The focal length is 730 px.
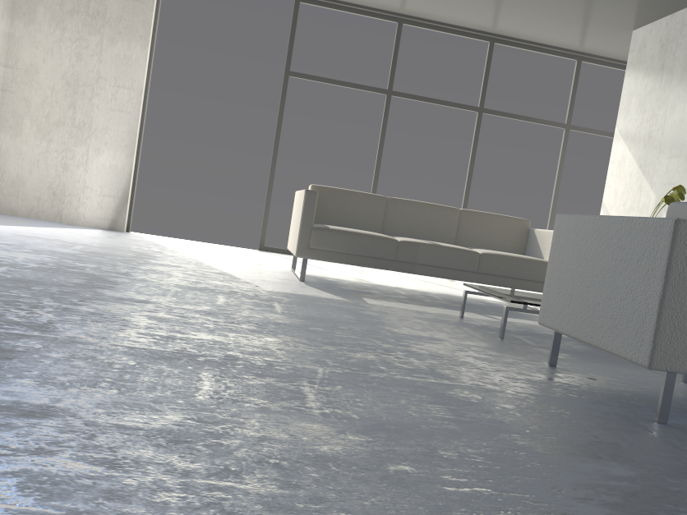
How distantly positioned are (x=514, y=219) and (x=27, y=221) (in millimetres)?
4082

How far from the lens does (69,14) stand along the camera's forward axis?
6.63 metres

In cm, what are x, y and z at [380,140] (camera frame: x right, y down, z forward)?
(37, -117, 728)

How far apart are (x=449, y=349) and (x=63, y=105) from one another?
5.12 m

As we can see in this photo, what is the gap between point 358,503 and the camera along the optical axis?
3.81 feet

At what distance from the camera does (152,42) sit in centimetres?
686

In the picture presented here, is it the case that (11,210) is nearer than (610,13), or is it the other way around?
(610,13)

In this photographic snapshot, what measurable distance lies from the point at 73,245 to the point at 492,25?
14.7ft

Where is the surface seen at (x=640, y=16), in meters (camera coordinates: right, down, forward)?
(2.50, -2.02, 6.10)

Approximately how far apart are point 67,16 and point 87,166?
1.33m

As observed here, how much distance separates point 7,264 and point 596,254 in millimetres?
2581

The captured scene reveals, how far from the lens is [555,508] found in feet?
4.16

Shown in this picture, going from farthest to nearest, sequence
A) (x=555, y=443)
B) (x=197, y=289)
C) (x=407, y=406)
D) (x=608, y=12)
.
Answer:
(x=608, y=12) → (x=197, y=289) → (x=407, y=406) → (x=555, y=443)

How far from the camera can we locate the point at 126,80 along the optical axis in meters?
6.74

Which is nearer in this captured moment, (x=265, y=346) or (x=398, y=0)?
(x=265, y=346)

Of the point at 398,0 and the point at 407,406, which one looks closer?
the point at 407,406

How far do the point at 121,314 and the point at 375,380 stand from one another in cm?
98

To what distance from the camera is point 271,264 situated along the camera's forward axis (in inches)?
224

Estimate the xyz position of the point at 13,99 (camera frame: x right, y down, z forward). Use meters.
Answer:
(-2.94, -1.40, 6.62)

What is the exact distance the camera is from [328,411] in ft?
5.52

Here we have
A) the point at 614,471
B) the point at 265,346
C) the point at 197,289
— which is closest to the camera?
the point at 614,471

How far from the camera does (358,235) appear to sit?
15.5ft

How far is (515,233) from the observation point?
5511mm
